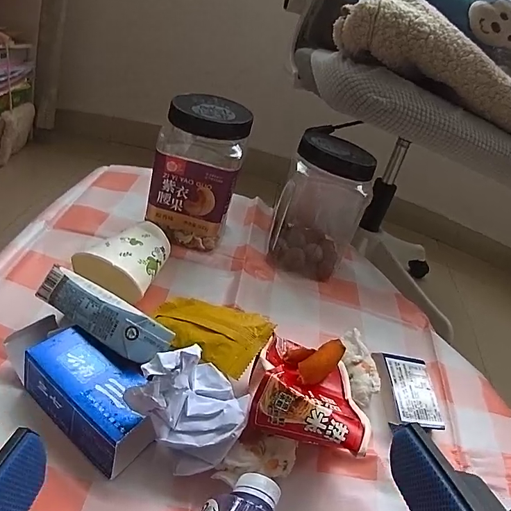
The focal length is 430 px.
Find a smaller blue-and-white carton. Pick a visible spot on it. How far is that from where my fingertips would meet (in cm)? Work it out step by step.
Where the fingertips would meet: at (217, 425), depth ≈ 13.1 cm
Smaller blue-and-white carton: at (106, 319), depth ≈ 32.0 cm
Forward = object depth - fingertip depth = 32.0 - 13.1 = 18.9 cm
Right of the fingertips ≈ -8.5 cm
Down from the fingertips ≈ -3.0 cm
Straight-line distance = √(forward² + right² + down²) = √(18.9² + (-8.5)² + (-3.0)²) = 20.9 cm
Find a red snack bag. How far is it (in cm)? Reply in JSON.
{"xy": [307, 409], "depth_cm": 27.6}
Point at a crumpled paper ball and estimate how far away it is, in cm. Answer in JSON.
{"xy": [193, 403], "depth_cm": 30.1}
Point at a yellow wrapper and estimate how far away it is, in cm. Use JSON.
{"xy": [217, 333], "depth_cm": 35.3}
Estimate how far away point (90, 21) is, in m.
1.07
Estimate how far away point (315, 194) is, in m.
0.45
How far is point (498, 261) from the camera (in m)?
1.33
